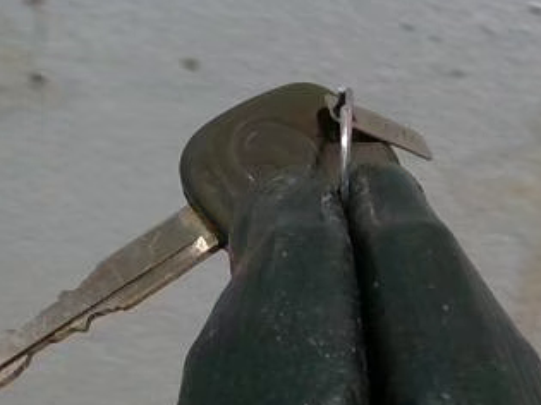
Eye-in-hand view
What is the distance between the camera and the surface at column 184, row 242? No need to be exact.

It's roughly 0.11 meters from the lens.

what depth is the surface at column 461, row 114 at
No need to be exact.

That's 0.22 meters.

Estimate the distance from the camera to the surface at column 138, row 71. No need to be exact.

About 0.22 meters from the camera.

